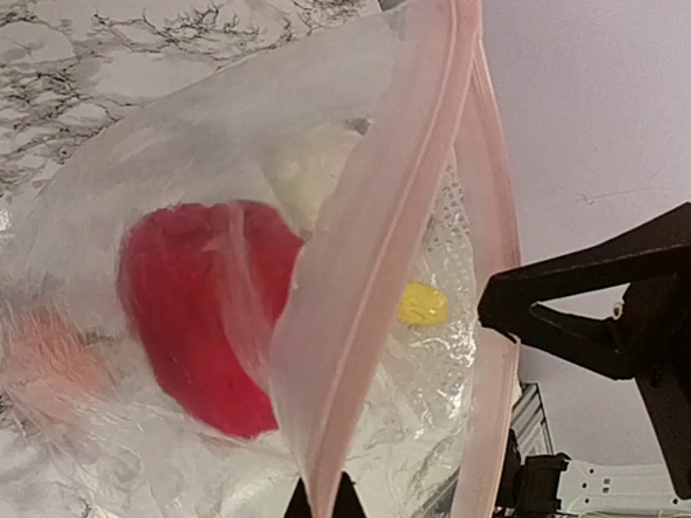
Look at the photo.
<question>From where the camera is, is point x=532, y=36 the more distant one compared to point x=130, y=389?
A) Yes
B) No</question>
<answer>A</answer>
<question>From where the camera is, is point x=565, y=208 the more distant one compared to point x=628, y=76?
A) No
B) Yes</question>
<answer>B</answer>
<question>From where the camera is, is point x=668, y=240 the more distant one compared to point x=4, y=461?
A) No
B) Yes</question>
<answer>A</answer>
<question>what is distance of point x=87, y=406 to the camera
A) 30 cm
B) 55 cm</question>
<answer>A</answer>
